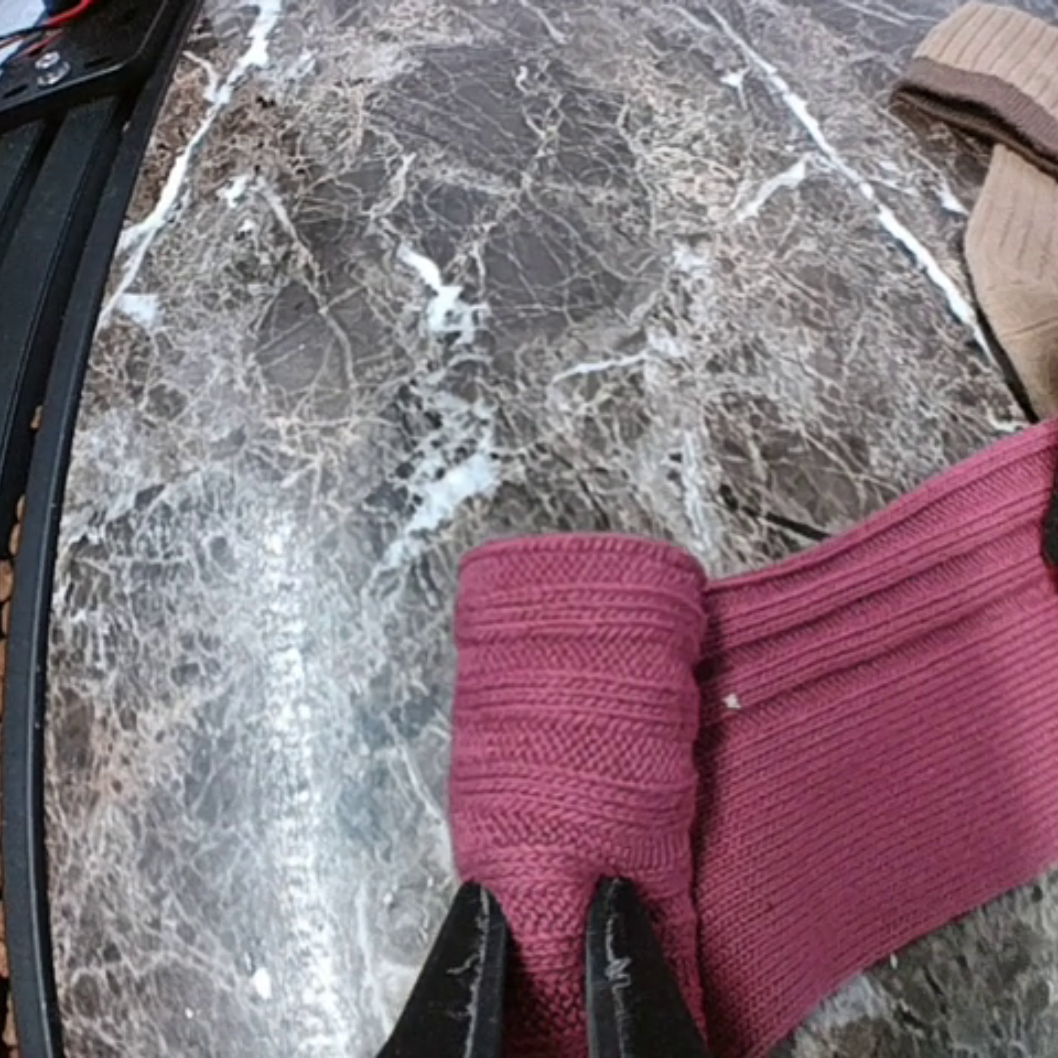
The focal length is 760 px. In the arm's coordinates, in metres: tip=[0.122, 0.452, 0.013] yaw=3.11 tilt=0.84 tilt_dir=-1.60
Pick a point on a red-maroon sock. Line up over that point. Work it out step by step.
Red-maroon sock: at (895, 728)
Where the gripper would land: (546, 904)
Gap right in the image ≈ 0.056 m
Gap up in the image ≈ 0.025 m
Image right, in the arm's axes = (cos(yaw), sin(yaw)) = (cos(3.11), sin(3.11)) = (-1.000, 0.032)
Image up, in the arm's axes = (-sin(yaw), cos(yaw)) = (-0.032, -1.000)
Move = gap right · image right + gap up · image up = 0.056 · (-1.000, 0.032) + 0.025 · (-0.032, -1.000) = (-0.057, -0.023) m
Goal = tip + move = (0.122, 0.452) + (-0.057, -0.023) = (0.065, 0.429) m
Length of the move = √((-0.057)² + (-0.023)²) = 0.061 m
Already lined up (within 0.02 m)? 0.061 ≥ 0.02, so no
